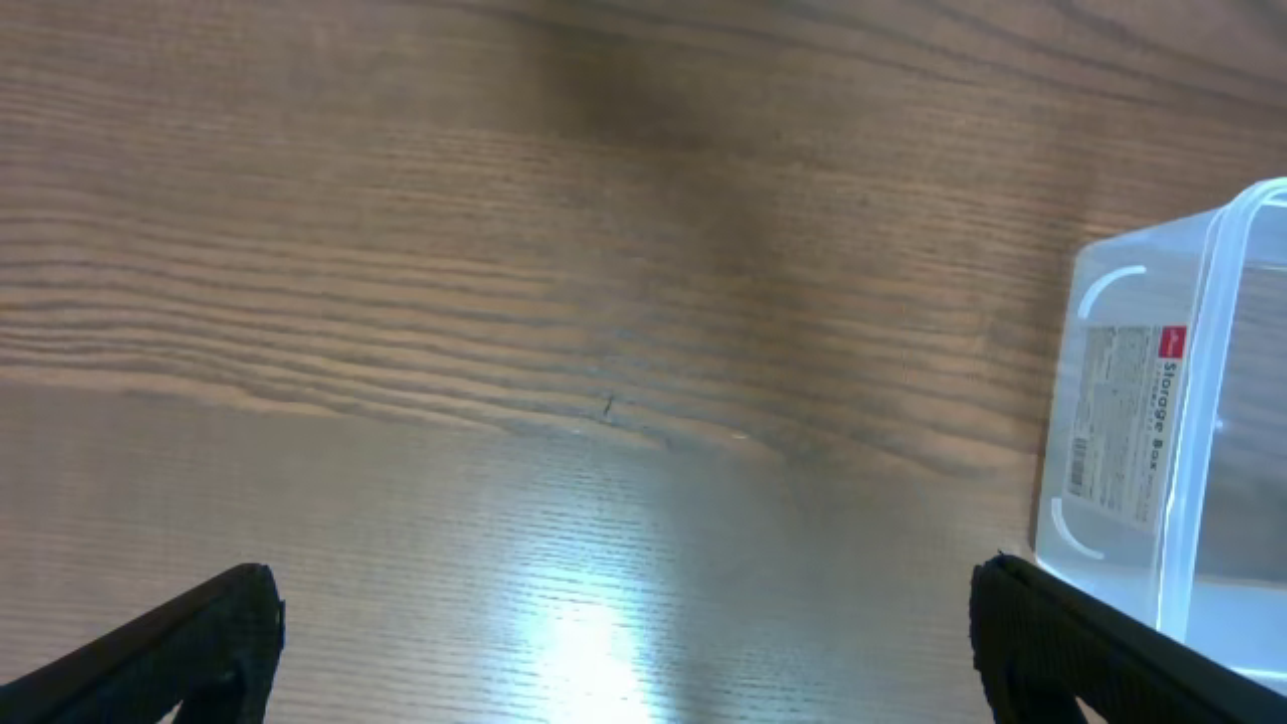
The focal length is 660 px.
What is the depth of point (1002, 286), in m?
0.32
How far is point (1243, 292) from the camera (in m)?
0.32
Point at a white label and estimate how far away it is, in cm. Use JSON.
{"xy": [1129, 405], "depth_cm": 25.3}
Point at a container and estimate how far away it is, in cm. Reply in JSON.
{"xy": [1163, 475], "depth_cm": 22.7}
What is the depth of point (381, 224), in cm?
31.2
